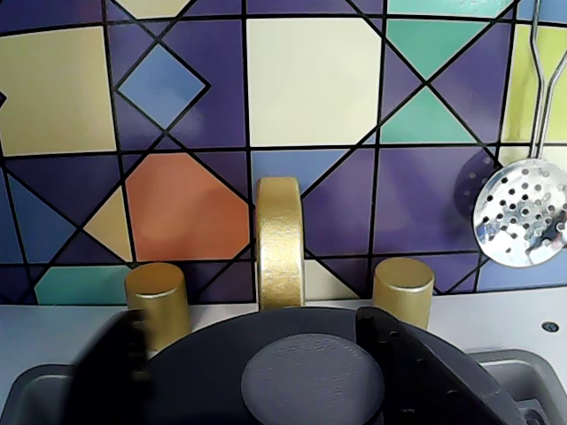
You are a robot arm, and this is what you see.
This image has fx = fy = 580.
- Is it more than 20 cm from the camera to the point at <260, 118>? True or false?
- True
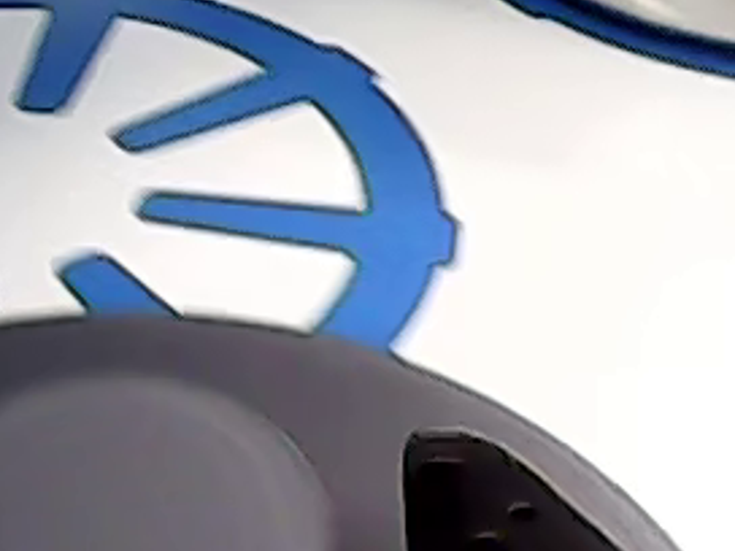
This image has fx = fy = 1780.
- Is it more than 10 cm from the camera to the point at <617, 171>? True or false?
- True
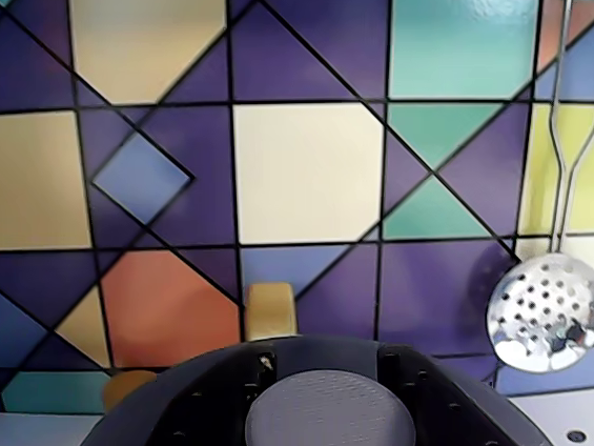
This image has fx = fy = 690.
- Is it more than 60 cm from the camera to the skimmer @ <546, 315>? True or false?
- False
